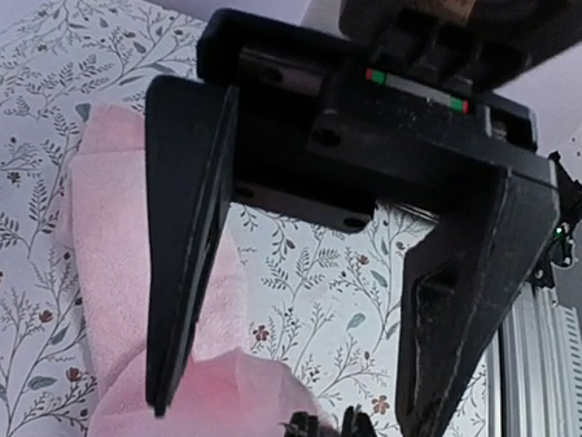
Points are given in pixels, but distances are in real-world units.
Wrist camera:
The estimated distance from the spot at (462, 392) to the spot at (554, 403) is 434 millimetres.
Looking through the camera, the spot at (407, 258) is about 162 millimetres away.
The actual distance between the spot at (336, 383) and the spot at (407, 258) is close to 237 millimetres.
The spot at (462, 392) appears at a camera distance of 101 millimetres.
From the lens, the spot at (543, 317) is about 488 millimetres away.
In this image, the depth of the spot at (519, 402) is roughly 402 millimetres.
